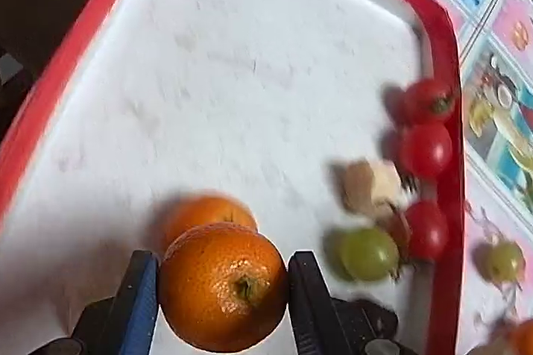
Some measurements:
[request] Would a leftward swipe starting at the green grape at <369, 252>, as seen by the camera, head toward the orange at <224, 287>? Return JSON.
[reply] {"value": "yes"}
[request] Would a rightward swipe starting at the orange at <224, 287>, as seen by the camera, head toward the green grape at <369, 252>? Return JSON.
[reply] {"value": "yes"}
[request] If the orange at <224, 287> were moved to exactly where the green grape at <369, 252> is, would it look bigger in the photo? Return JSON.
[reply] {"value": "no"}
